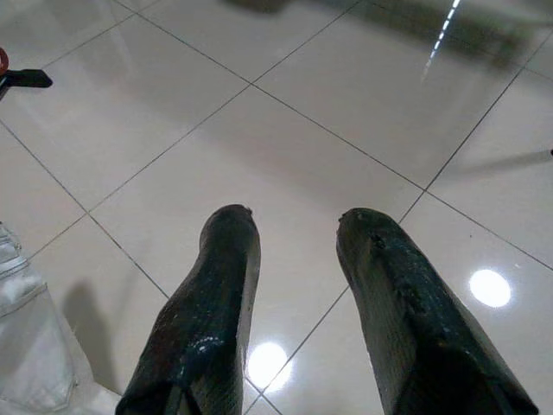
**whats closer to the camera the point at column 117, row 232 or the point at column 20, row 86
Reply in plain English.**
Going with the point at column 117, row 232.

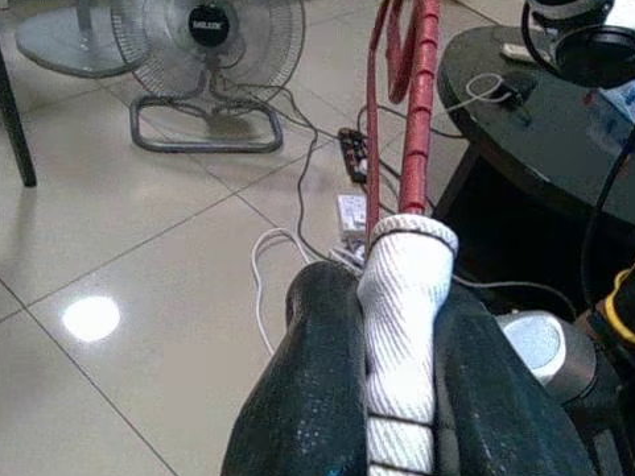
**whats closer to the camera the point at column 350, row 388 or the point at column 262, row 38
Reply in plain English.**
Going with the point at column 350, row 388.

